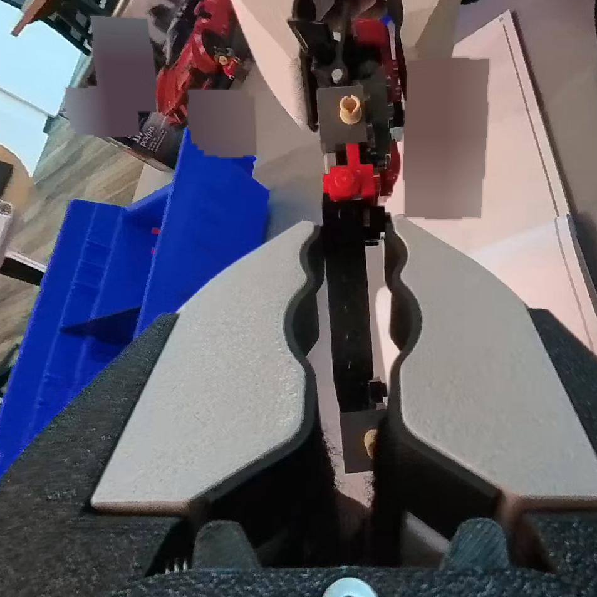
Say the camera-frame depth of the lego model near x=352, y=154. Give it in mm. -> 128 mm.
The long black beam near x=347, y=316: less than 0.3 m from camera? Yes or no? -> Yes.
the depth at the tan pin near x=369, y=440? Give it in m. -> 0.134 m.
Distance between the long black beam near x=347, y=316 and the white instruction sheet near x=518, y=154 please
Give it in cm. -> 22.5 cm.
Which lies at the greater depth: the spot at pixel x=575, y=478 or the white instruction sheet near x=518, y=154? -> The white instruction sheet near x=518, y=154.
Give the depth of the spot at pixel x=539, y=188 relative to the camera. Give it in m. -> 0.277 m.
